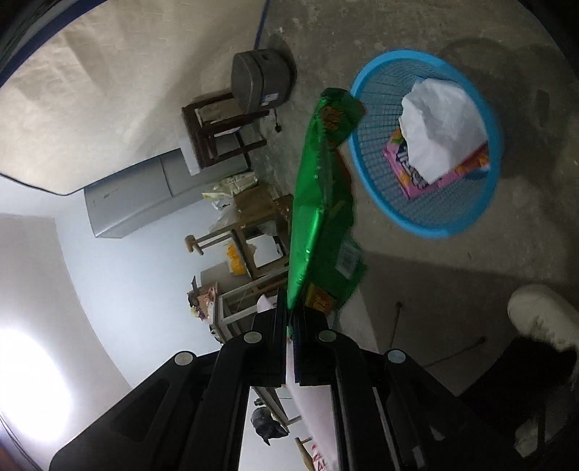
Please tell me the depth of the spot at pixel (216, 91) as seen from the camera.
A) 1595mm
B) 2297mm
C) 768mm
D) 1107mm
D
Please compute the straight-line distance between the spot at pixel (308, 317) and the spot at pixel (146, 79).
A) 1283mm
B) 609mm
A
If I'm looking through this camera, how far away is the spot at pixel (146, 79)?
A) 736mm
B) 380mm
A
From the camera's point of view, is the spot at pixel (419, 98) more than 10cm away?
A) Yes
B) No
A
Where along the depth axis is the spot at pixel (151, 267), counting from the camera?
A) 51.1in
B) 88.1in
B
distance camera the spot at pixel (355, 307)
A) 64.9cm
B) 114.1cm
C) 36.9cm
B
